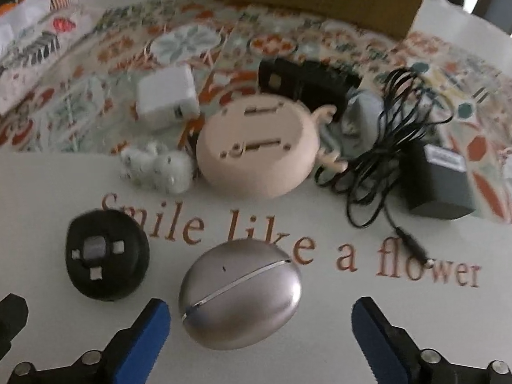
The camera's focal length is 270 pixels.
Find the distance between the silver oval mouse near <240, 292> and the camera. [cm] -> 12.1 cm
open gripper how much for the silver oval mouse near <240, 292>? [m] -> 0.060 m
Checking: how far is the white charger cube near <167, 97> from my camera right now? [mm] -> 162 mm
